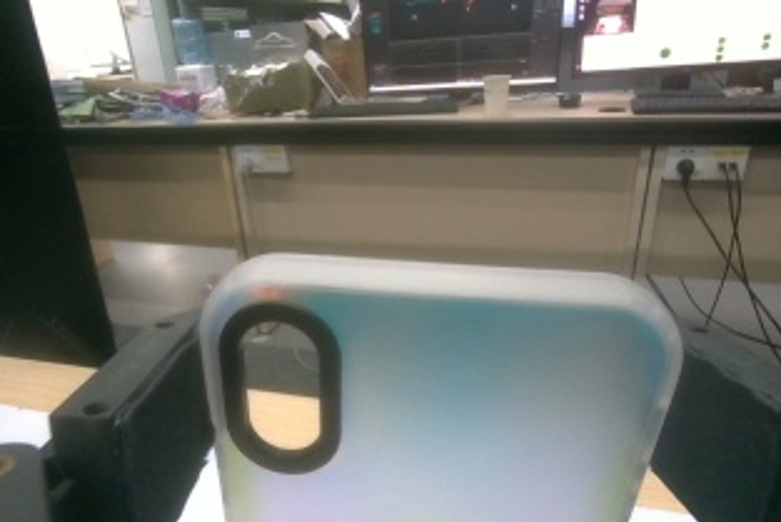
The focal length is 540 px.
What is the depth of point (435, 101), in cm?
165.8
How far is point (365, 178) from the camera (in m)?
1.589
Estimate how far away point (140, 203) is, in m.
1.845
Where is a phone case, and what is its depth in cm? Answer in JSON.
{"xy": [442, 433], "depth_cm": 7.6}
